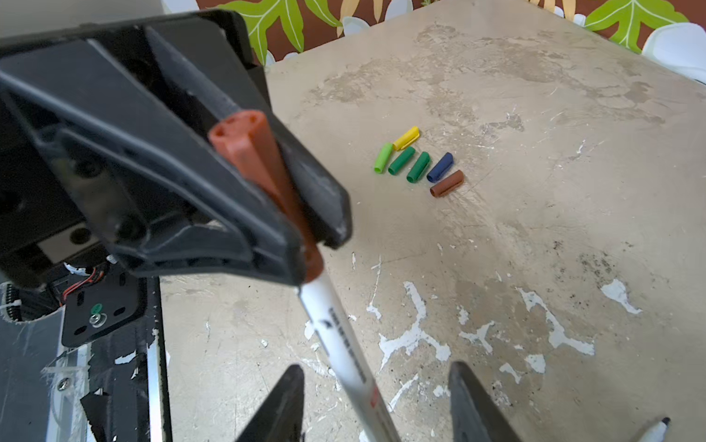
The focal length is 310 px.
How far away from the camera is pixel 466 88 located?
0.447 meters

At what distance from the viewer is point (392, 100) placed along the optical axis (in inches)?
17.95

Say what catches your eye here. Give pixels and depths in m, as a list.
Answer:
- brown cap [261, 166]: 0.069 m
- white barrel [348, 361]: 0.094 m
- counter [604, 166]: 0.336 m

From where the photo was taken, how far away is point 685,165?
320mm

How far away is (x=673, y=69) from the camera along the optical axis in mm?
431

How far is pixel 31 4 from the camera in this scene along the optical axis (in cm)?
8.9

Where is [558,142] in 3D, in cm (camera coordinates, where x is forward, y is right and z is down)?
(36.5, 25.2, -9.0)

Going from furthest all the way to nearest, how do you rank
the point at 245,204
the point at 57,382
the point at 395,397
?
1. the point at 57,382
2. the point at 395,397
3. the point at 245,204

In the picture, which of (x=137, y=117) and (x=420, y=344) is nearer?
(x=137, y=117)

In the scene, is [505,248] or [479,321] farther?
[505,248]

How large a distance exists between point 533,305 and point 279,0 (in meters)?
0.585

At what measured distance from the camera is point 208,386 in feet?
0.935

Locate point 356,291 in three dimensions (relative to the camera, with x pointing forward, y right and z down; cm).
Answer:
(30.7, 0.4, 6.2)

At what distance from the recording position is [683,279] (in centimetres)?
26.1

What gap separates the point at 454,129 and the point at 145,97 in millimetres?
386

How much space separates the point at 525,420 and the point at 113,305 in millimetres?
380

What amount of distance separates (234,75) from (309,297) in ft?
0.202

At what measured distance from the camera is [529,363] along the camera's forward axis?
0.250m
